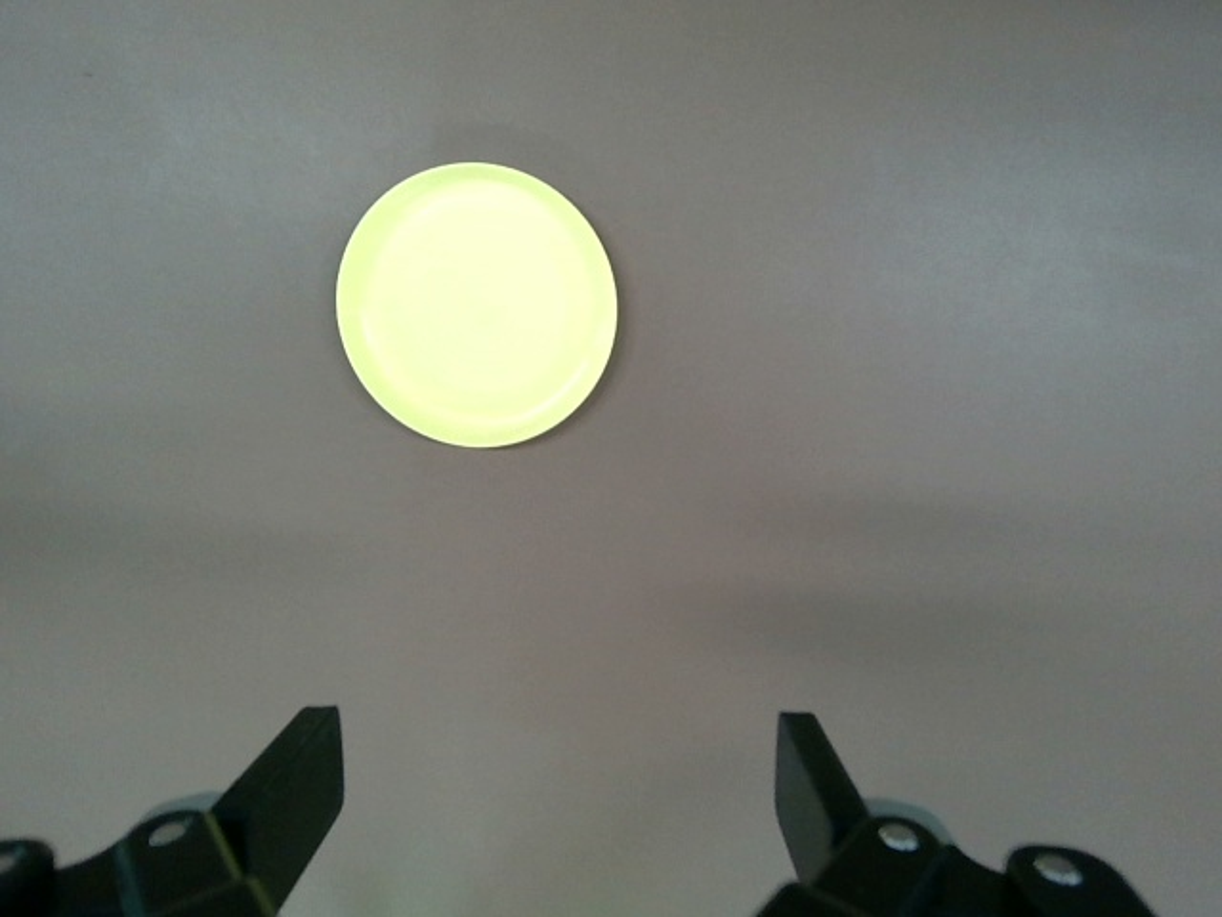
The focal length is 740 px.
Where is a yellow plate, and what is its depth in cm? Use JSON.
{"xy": [478, 285], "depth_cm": 49.8}
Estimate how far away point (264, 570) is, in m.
0.541
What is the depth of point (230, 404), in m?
0.515
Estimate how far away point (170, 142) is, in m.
0.479
